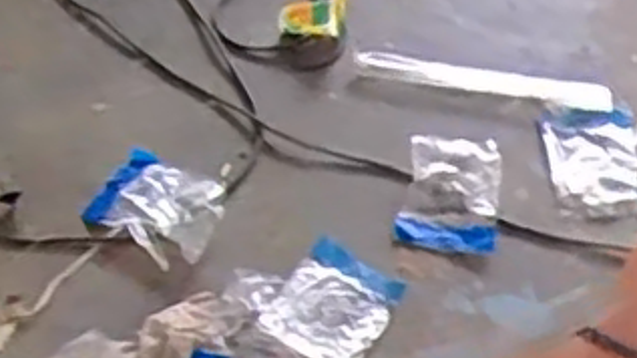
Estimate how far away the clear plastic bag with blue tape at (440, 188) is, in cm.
158.6
